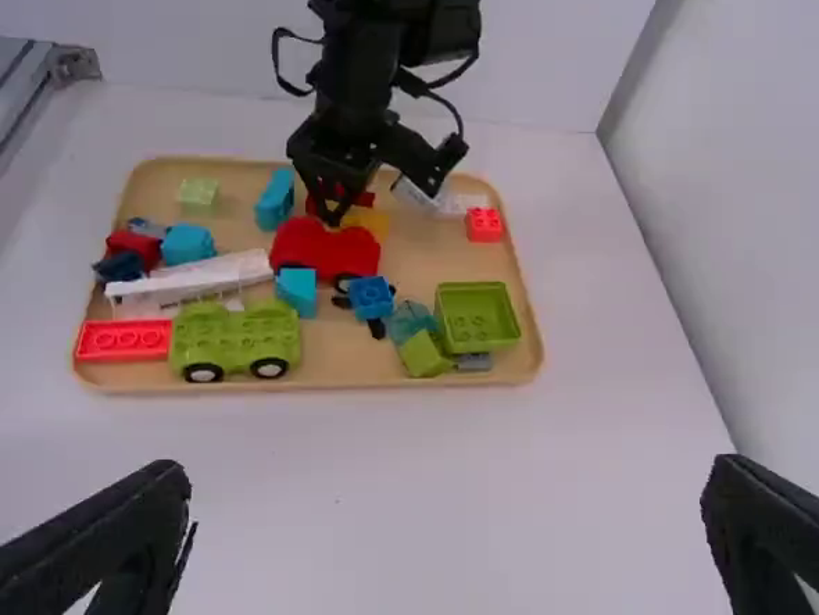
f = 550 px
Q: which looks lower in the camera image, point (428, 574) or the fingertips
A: point (428, 574)
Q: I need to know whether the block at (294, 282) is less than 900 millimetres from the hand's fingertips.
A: yes
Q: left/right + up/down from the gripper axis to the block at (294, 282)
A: left 129 millimetres / down 122 millimetres
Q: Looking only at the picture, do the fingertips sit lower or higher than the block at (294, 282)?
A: lower
